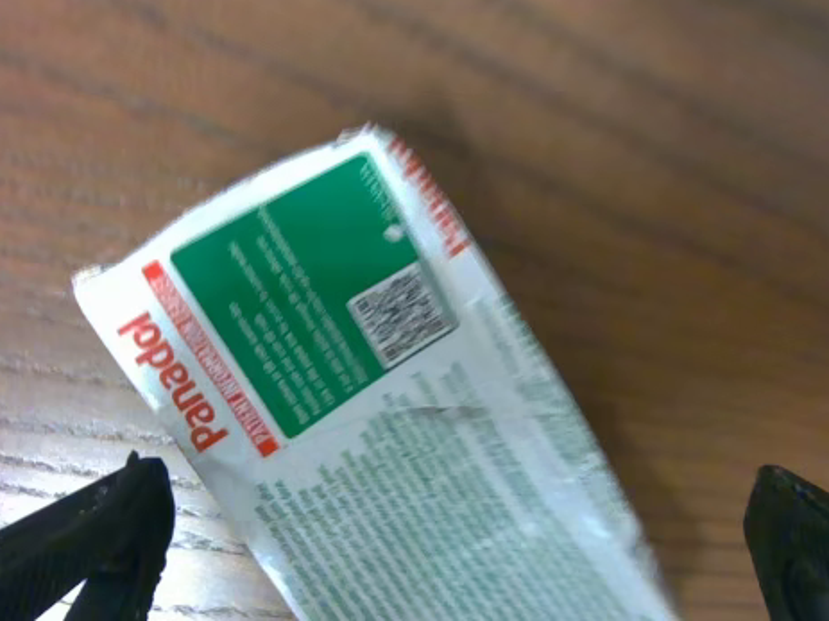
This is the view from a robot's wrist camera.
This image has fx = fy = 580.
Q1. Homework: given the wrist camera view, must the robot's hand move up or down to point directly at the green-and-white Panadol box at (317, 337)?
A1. up

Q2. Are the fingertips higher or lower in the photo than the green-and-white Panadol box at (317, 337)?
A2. lower

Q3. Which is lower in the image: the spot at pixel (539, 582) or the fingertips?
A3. the spot at pixel (539, 582)

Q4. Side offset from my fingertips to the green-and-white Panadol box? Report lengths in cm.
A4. left: 2.2 centimetres

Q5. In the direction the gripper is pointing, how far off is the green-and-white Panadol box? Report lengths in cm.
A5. 0.9 centimetres

